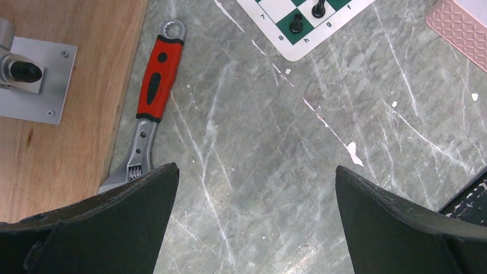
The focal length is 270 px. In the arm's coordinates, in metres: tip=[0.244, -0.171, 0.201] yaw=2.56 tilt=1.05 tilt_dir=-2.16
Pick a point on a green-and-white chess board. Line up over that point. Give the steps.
Green-and-white chess board: pixel (272, 3)
Going straight down, the gripper lands at: (259, 178)
Gap right in the image ≈ 0.013 m
Gap up in the image ≈ 0.229 m
Image right, in the arm's axes = (cos(yaw), sin(yaw)) = (cos(2.56), sin(2.56)) = (-0.836, 0.549)
Image up, in the arm's axes = (-sin(yaw), cos(yaw)) = (-0.549, -0.836)
Move = gap right × image right + gap up × image up = 0.013 × (-0.836, 0.549) + 0.229 × (-0.549, -0.836) = (-0.137, -0.184) m
Goal = tip + move = (0.244, -0.171) + (-0.137, -0.184) = (0.107, -0.355) m
Distance to move = √((-0.137)² + (-0.184)²) = 0.229 m
Lined up before the move (within 0.02 m)? 0.229 ≥ 0.02, so no
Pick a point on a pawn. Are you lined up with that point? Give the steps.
Pawn: pixel (296, 24)
Going straight down, the gripper lands at: (259, 178)
Gap right in the image ≈ 0.045 m
Gap up in the image ≈ 0.198 m
Image right, in the arm's axes = (cos(yaw), sin(yaw)) = (cos(2.56), sin(2.56)) = (-0.836, 0.549)
Image up, in the arm's axes = (-sin(yaw), cos(yaw)) = (-0.549, -0.836)
Move = gap right × image right + gap up × image up = 0.045 × (-0.836, 0.549) + 0.198 × (-0.549, -0.836) = (-0.146, -0.141) m
Goal = tip + move = (0.244, -0.171) + (-0.146, -0.141) = (0.098, -0.312) m
Distance to move = √((-0.146)² + (-0.141)²) = 0.203 m
Lined up (within 0.02 m)? 0.203 ≥ 0.02, so no
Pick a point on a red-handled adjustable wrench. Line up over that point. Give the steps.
Red-handled adjustable wrench: pixel (162, 68)
Going straight down, the gripper lands at: (259, 178)
Gap right in the image ≈ -0.122 m
Gap up in the image ≈ 0.133 m
Image right, in the arm's axes = (cos(yaw), sin(yaw)) = (cos(2.56), sin(2.56)) = (-0.836, 0.549)
Image up, in the arm's axes = (-sin(yaw), cos(yaw)) = (-0.549, -0.836)
Move = gap right × image right + gap up × image up = -0.122 × (-0.836, 0.549) + 0.133 × (-0.549, -0.836) = (0.029, -0.178) m
Goal = tip + move = (0.244, -0.171) + (0.029, -0.178) = (0.273, -0.349) m
Distance to move = √(0.029² + (-0.178)²) = 0.180 m
Lined up before the move (within 0.02 m)? 0.180 ≥ 0.02, so no
